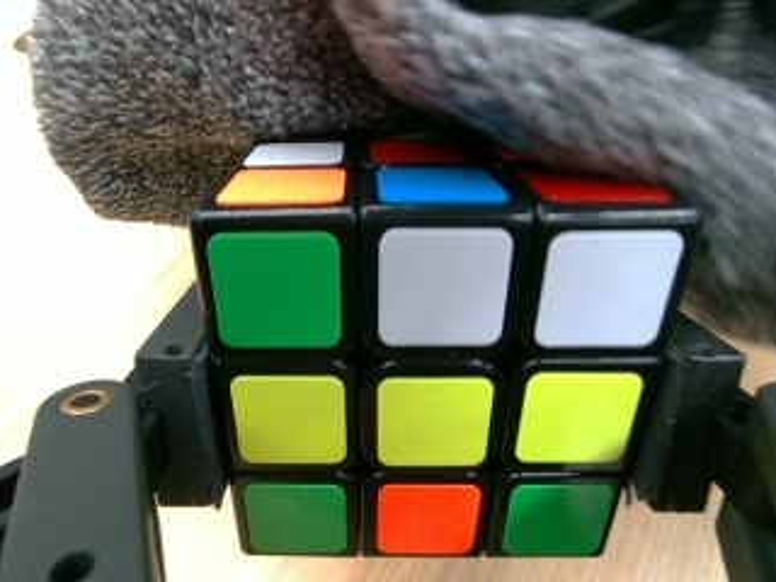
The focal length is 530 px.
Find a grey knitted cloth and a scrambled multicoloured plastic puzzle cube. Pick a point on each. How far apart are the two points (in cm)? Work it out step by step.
Grey knitted cloth: pixel (558, 78), depth: about 6.4 cm
Scrambled multicoloured plastic puzzle cube: pixel (440, 282), depth: about 6.8 cm
Gap in the image plane: about 2.9 cm
Depth gap = 6.8 - 6.4 = 0.4 cm
Straight-line distance = sqrt(gap in the image plane^2 + depth gap^2) = sqrt(2.9^2 + 0.4^2) = 2.9 cm
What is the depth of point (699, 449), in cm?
7.4
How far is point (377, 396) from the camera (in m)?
0.076
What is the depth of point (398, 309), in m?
0.070
